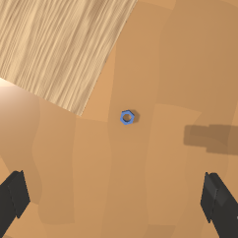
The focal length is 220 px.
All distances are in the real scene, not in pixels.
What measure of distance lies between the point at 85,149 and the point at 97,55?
0.10 meters

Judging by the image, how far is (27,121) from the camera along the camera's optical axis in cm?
22.9

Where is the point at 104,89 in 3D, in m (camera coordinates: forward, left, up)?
(0.215, 0.014, 0.029)

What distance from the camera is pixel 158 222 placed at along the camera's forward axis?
0.25 meters

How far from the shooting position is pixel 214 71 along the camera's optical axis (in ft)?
0.67

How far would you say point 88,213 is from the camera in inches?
10.04

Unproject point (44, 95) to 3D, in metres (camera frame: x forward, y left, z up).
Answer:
(0.220, 0.078, 0.026)

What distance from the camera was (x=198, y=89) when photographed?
0.21 meters

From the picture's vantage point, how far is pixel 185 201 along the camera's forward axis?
0.794 ft

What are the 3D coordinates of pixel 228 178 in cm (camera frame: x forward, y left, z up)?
(23.1, -13.0, -7.0)

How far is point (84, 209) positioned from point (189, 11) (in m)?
0.25

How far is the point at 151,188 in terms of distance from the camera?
24.0cm

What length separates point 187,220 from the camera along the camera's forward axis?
0.819 ft

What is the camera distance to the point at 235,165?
0.23m
